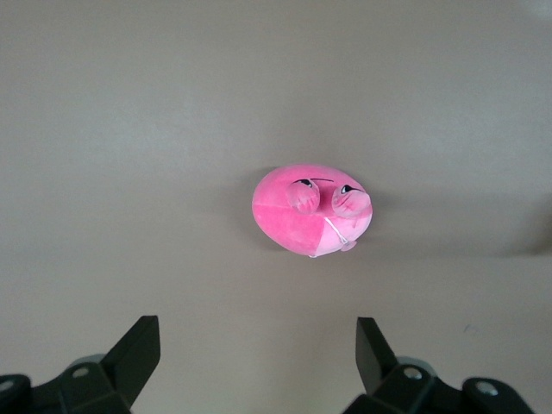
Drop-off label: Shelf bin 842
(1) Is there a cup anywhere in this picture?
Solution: No, there is no cup in view.
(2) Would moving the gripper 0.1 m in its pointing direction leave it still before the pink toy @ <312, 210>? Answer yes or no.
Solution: yes
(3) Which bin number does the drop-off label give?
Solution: Bin 842
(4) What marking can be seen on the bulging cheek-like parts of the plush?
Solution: They have fine, darker pink streaks on them.
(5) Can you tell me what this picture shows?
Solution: A round pink plush toy with a face lies on a plain pale surface, with two black gripper fingers at the bottom of the view.
